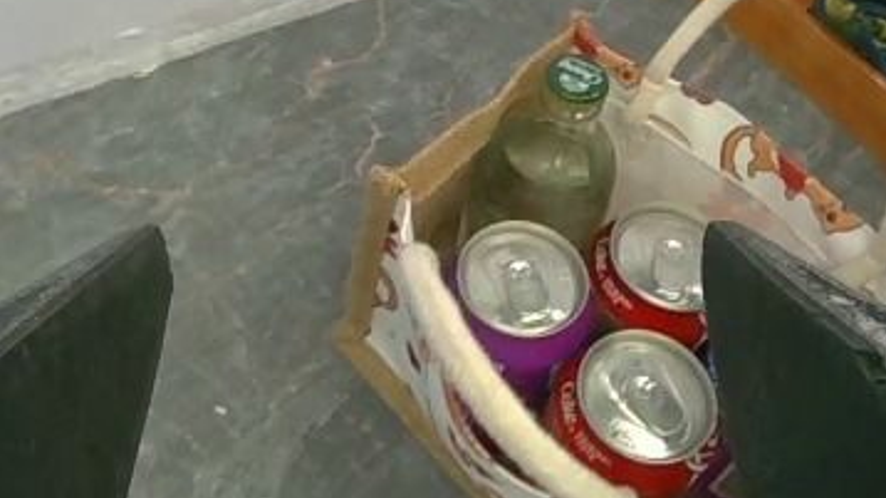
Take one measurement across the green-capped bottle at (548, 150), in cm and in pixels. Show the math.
Actual span ~ 5.7 cm
Edge pixels: (484, 147), (615, 155)
Span in pixels = sqrt((615 - 484)**2 + (155 - 147)**2) = 131 px
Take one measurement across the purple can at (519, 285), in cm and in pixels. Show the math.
Actual span ~ 6.3 cm
Edge pixels: (479, 231), (570, 354)
Span in pixels = sqrt((570 - 479)**2 + (354 - 231)**2) = 153 px
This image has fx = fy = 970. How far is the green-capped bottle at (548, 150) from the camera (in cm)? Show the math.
Distance = focal length * actual span / span in pixels = 970 * 5.7 / 131 = 42.2 cm
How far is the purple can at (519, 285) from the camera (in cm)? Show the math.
Distance = focal length * actual span / span in pixels = 970 * 6.3 / 153 = 39.9 cm
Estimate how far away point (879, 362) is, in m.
0.090
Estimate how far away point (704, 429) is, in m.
0.357
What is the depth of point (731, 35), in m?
0.673
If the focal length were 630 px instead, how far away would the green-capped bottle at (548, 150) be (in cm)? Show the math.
Distance = focal length * actual span / span in pixels = 630 * 5.7 / 131 = 27.4 cm
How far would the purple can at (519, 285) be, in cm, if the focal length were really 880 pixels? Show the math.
Distance = focal length * actual span / span in pixels = 880 * 6.3 / 153 = 36.2 cm
